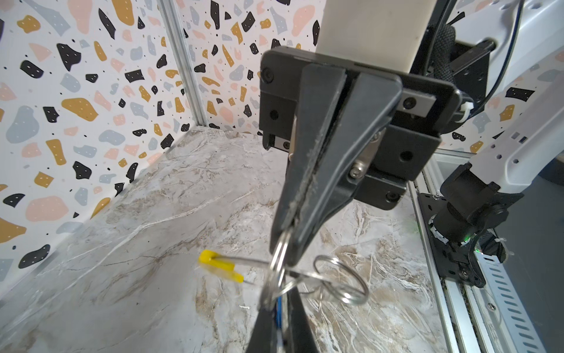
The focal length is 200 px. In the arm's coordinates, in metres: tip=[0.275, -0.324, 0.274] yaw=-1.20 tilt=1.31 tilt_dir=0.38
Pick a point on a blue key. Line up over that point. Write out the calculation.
Blue key: pixel (278, 315)
Spot straight below the gripper: (276, 300)
Error right in the image ≈ 0.000 m
Error up in the image ≈ -0.010 m
Image right, in the arm's axes = (cos(yaw), sin(yaw)) = (cos(-1.20), sin(-1.20)) = (0.362, -0.932)
Image up, in the arm's axes = (-sin(yaw), cos(yaw)) = (0.932, 0.362)
Move = error right * image right + error up * image up = 0.000 * (0.362, -0.932) + (-0.010) * (0.932, 0.362) = (-0.009, -0.004) m
Target = tip + move = (0.275, -0.324) + (-0.009, -0.004) = (0.266, -0.328) m
Length of the move = sqrt((-0.009)^2 + (-0.004)^2) = 0.010 m
Lined up before moving (within 0.02 m)? 0.010 < 0.02, so yes
